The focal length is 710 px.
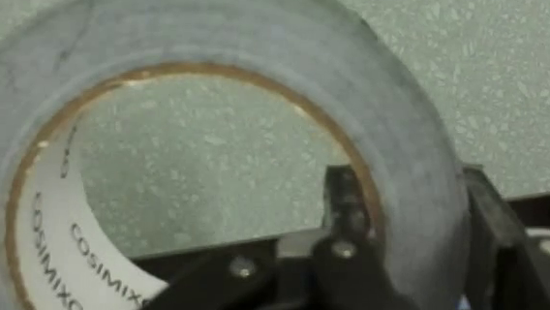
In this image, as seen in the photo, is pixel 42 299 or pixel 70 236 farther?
pixel 70 236

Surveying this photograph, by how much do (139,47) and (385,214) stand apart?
61 mm

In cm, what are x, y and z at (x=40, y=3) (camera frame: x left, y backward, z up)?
(10.7, -32.1, 6.9)

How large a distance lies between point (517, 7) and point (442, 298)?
207 mm

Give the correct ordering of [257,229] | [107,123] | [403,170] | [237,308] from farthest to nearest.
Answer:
[257,229]
[107,123]
[403,170]
[237,308]

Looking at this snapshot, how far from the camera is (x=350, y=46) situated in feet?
0.468

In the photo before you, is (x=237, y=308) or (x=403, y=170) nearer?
(x=237, y=308)

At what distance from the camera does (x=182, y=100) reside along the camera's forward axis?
34.0 cm

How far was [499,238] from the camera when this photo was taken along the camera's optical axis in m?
0.135

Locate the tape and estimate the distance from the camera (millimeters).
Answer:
(199, 14), 139 millimeters

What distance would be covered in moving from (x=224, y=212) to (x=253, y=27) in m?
0.233

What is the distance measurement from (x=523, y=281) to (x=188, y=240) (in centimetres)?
26.5

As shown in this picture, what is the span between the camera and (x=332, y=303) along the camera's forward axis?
0.349 feet

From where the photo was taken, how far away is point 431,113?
0.487ft

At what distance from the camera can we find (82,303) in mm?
179

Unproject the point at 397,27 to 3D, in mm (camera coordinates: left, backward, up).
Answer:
(-56, -326, 59)

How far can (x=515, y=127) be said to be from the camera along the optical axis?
346mm

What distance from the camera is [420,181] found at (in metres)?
0.149
